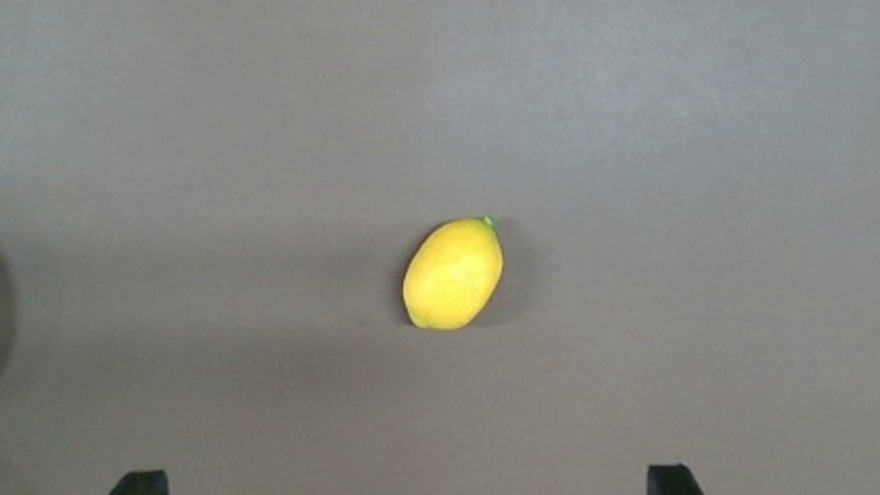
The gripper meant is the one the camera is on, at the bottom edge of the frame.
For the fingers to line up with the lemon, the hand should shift 0.6 cm to the right.
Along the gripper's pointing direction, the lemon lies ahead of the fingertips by 40.1 cm.
